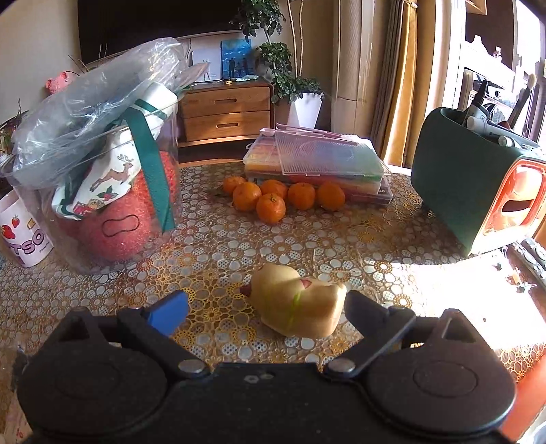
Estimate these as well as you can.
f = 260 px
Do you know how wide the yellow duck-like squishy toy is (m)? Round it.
0.04

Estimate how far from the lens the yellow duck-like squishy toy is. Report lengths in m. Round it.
0.16

